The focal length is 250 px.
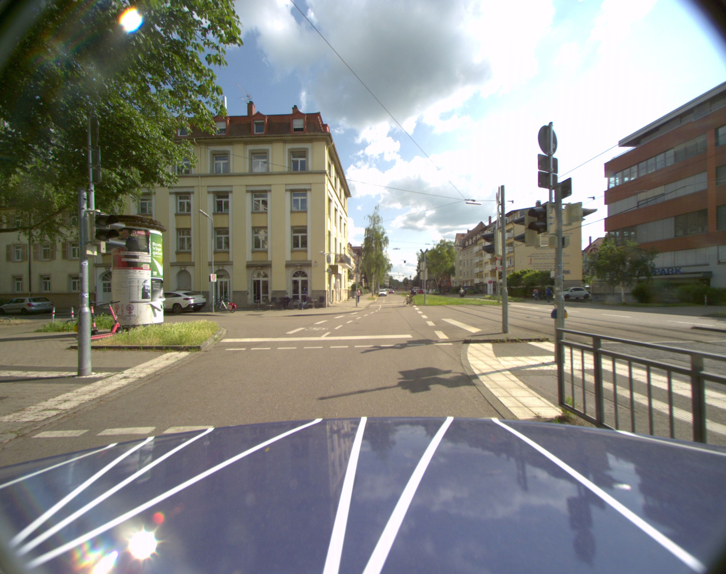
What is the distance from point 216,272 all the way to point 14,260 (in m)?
21.7

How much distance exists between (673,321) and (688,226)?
30.5 meters

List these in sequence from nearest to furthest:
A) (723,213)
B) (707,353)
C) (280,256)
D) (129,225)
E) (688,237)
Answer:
(707,353), (129,225), (280,256), (723,213), (688,237)

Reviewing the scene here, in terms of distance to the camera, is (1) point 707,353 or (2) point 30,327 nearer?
(1) point 707,353

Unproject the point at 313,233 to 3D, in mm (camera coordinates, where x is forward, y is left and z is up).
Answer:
(22701, 4539, 5059)

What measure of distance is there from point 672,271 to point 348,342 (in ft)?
147

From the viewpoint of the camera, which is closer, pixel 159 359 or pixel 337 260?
pixel 159 359

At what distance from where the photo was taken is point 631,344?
24.1ft

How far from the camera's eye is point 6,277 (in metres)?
25.7

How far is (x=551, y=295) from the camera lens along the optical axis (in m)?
27.6

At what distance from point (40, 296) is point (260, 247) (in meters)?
22.1

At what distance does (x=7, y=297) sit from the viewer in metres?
25.8

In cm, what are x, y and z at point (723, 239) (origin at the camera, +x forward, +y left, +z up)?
(2695, -3792, 530)

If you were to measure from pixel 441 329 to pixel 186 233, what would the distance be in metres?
25.0

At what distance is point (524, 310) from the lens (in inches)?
703

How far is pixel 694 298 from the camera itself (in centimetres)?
2111

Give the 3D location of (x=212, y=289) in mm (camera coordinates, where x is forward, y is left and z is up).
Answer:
(23243, 13890, 57)

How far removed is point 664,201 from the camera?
32281 mm

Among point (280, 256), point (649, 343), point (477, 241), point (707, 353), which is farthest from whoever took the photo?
point (477, 241)

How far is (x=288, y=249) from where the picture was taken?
22928 millimetres

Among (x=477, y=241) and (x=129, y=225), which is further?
(x=477, y=241)

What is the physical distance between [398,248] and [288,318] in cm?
2995

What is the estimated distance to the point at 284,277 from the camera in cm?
2286
